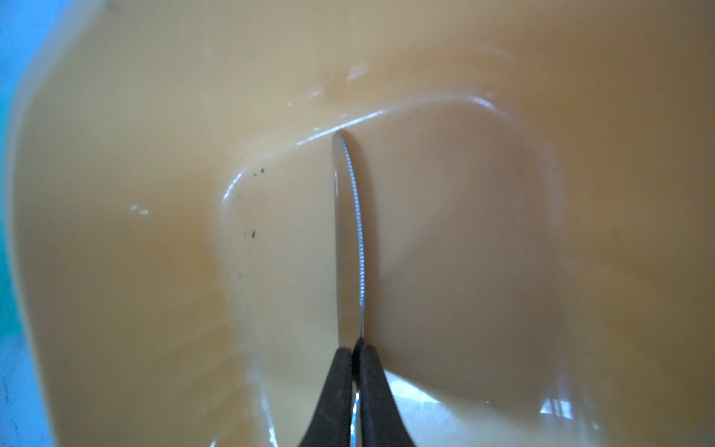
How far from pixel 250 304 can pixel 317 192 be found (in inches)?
2.59

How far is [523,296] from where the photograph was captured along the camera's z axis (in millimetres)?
71

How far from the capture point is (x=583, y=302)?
0.07 metres

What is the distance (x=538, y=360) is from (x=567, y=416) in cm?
1.8

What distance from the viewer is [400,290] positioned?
0.278ft

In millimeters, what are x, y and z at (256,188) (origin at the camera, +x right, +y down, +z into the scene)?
(-40, -11, 104)

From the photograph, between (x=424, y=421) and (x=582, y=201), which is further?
(x=424, y=421)

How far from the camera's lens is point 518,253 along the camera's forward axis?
7.0 cm

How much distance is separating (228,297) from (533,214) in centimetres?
12.3

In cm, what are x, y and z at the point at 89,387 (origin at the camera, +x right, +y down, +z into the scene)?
(-8.8, 5.3, 8.3)

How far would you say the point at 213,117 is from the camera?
84 millimetres

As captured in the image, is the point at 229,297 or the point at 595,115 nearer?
the point at 595,115

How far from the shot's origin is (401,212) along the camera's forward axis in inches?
3.22

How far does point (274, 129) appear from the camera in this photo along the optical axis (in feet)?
0.30

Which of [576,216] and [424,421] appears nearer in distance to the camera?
[576,216]

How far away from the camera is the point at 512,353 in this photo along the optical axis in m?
0.07
